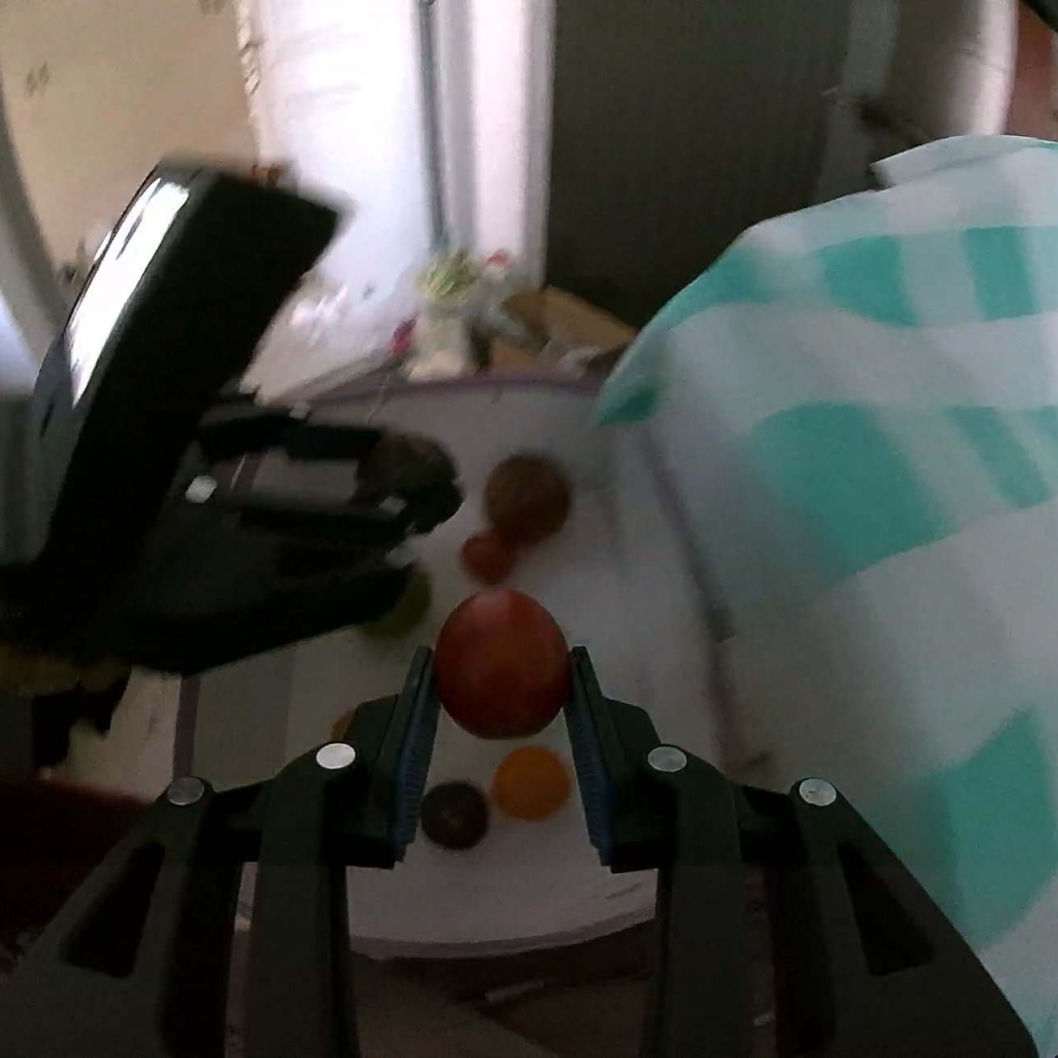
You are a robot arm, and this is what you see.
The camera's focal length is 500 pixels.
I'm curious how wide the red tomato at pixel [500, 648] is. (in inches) Best guess: 1.2 in.
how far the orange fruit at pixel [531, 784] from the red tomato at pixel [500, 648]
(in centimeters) Around 18.3 cm, point to point.
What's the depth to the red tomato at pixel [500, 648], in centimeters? It's 10.6 cm away.
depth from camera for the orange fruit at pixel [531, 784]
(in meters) Approximately 0.252 m.
